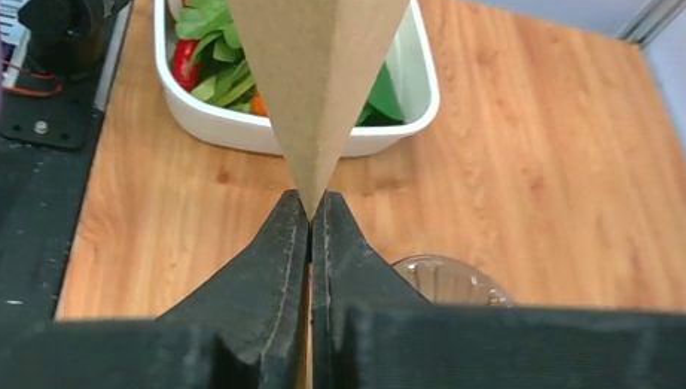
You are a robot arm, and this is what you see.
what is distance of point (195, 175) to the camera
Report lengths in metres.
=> Roughly 0.579 metres
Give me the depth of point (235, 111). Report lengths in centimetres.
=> Roughly 58.4 centimetres
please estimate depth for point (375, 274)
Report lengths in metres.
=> Roughly 0.098 metres
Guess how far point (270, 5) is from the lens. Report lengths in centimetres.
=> Roughly 8.7 centimetres
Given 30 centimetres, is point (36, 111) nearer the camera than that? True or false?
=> False
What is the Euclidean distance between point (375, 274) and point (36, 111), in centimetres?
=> Roughly 53.2 centimetres
